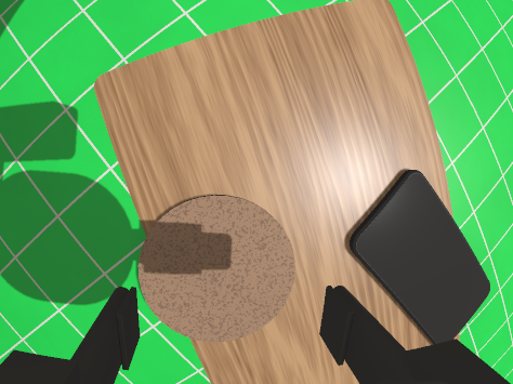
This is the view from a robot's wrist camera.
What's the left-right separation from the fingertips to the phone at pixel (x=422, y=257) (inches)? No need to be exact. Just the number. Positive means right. +5
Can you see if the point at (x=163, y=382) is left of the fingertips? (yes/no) yes
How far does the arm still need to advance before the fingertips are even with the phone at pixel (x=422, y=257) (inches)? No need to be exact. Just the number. 3
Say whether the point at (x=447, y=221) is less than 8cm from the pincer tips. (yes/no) no
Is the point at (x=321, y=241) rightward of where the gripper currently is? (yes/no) yes
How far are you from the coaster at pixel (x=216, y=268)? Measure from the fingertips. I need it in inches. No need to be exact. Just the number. 3
